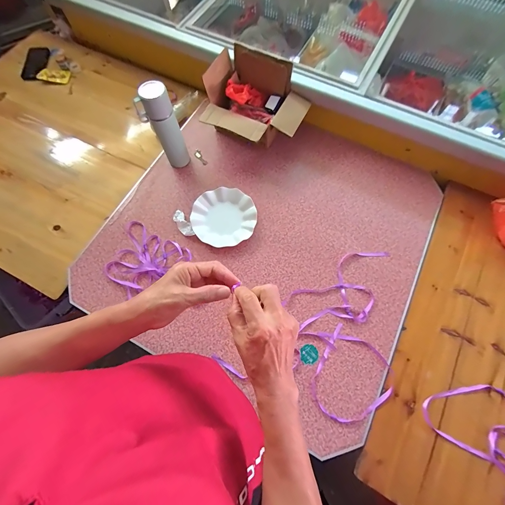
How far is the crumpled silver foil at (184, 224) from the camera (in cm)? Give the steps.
Edge pixels: (176, 210), (193, 236)
Real span ≈ 8.8 cm
Span in pixels = √((193 − 176)² + (236 − 210)²) = 31 px
Focal length ≈ 260 px
Distance from the camera = focal length × real span / span in pixels = 260 × 8.8 / 31 = 73.8 cm
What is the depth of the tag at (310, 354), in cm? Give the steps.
Edge pixels: (309, 344), (309, 365)
Real span ≈ 5.1 cm
Span in pixels = 365 − 344 = 21 px
Distance from the camera = focal length × real span / span in pixels = 260 × 5.1 / 21 = 63.1 cm
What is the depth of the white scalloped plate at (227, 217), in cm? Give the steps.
Edge pixels: (189, 217), (257, 217)
Real span ≈ 19.4 cm
Span in pixels = 257 − 189 = 68 px
Distance from the camera = focal length × real span / span in pixels = 260 × 19.4 / 68 = 74.2 cm
